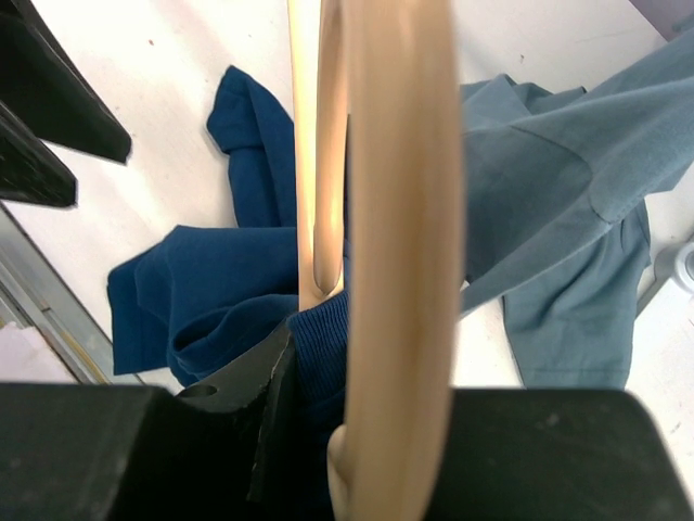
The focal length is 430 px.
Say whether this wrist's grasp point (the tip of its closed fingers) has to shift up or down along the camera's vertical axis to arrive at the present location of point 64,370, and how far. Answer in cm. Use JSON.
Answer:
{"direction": "down", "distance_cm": 7.6}

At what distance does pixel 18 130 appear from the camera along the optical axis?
148mm

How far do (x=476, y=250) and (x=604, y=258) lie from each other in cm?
21.9

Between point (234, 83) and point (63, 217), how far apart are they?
0.679 ft

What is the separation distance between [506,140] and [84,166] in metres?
0.385

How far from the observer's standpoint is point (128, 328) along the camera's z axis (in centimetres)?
36.5

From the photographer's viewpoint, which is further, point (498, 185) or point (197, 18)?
point (197, 18)

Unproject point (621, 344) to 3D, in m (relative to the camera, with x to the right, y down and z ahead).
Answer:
(0.256, 0.072, 0.392)

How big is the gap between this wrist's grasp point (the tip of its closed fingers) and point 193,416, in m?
0.109

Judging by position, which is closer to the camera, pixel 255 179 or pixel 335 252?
pixel 335 252

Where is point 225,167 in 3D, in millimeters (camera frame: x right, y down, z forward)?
(-123, -99, 425)

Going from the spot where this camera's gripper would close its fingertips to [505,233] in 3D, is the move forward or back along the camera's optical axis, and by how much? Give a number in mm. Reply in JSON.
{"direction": "forward", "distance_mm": 107}

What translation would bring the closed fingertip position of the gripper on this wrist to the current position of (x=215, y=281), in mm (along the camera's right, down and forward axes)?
(-74, -8, 108)

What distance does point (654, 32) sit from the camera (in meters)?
0.511

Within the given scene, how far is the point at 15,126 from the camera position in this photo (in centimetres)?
14.8

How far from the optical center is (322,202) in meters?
0.109

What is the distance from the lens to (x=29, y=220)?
0.395 metres

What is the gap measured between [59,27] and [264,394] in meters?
0.524

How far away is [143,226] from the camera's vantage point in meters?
0.406

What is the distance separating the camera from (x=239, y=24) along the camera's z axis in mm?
452

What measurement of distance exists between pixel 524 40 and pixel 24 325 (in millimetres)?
603

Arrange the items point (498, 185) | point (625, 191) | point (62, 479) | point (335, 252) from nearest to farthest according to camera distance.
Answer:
point (62, 479)
point (335, 252)
point (625, 191)
point (498, 185)

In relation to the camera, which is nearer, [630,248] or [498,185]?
[498,185]

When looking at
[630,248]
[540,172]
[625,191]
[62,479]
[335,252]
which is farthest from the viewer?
[630,248]

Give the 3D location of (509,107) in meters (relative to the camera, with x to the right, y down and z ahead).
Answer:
(0.138, -0.136, 0.361)

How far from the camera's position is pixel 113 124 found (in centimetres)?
20.7

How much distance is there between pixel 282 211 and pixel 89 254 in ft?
0.622
